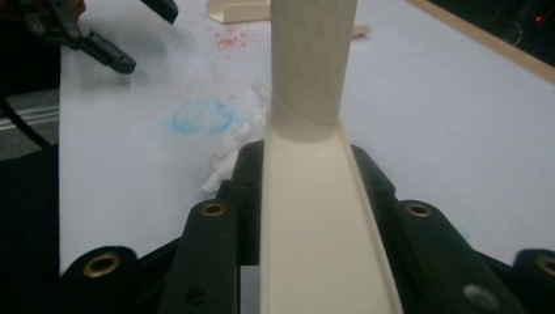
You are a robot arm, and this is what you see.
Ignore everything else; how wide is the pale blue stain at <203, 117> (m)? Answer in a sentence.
The pale blue stain at <203, 117> is roughly 0.049 meters across.
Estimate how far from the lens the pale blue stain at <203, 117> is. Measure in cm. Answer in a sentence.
Seen from the camera, the pale blue stain at <203, 117> lies at a depth of 24.0 centimeters.
